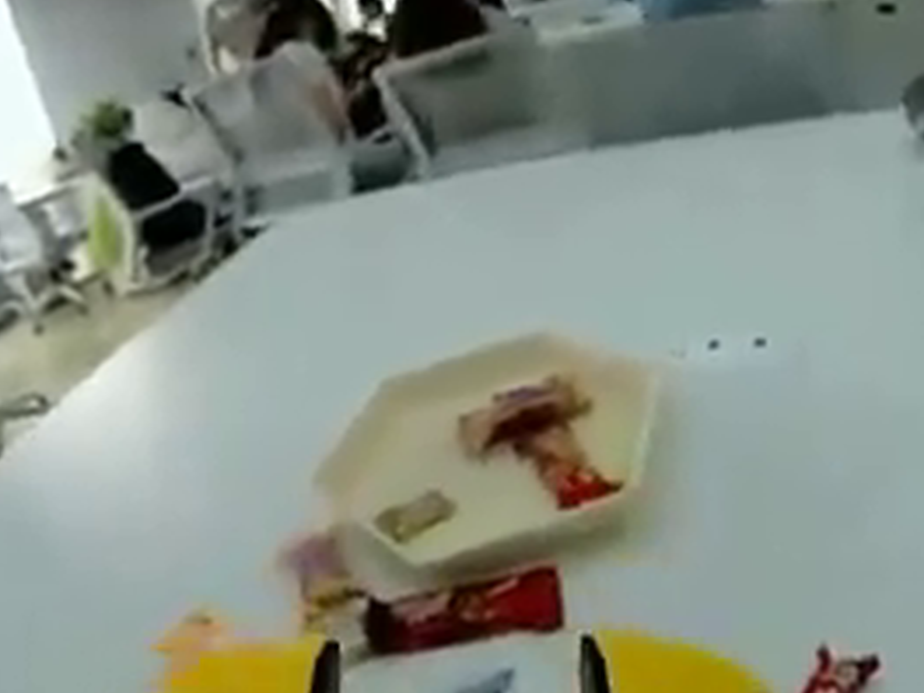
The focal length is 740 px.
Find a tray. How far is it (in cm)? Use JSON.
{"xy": [393, 456], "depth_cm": 47.7}
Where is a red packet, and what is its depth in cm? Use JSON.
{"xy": [516, 600], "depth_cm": 33.3}
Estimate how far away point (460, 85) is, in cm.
190.4
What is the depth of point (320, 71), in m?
2.12
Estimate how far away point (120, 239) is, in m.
3.75
